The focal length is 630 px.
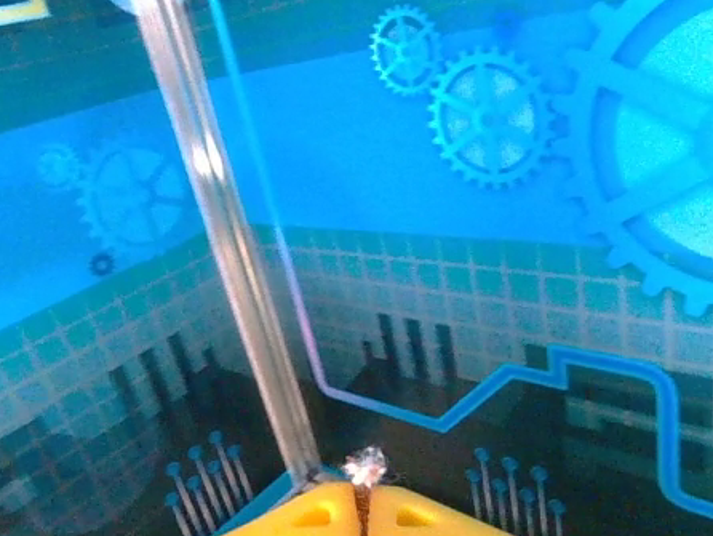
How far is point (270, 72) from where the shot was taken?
0.71 metres

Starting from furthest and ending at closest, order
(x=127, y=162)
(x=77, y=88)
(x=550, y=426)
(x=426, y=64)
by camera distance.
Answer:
1. (x=127, y=162)
2. (x=77, y=88)
3. (x=550, y=426)
4. (x=426, y=64)

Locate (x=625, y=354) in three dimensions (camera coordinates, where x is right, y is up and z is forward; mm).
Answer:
(241, -77, 555)

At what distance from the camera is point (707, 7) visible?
1.355 feet

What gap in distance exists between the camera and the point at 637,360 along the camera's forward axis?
0.55 metres

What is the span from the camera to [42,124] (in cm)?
67.9

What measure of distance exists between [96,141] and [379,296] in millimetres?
373

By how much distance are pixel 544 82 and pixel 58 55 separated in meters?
0.52

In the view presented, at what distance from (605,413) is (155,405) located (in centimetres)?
54.6

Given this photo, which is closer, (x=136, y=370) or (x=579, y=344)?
(x=579, y=344)

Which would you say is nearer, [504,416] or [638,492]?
[638,492]

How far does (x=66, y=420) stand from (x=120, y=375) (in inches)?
3.16

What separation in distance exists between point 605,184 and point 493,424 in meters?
0.32

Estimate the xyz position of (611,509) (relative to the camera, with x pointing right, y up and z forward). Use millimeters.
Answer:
(264, -250, 635)

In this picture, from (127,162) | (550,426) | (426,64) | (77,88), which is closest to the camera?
(426,64)

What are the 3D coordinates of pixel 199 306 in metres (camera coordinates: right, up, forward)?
(-0.212, -0.052, 0.844)

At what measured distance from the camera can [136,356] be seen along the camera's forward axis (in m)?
0.78

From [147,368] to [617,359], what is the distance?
1.827 feet

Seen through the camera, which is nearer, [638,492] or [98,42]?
[638,492]

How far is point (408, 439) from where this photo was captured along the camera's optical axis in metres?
0.82

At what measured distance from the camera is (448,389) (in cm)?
72.6

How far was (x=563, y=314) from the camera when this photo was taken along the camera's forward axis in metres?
0.58

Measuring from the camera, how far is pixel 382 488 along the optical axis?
88 mm
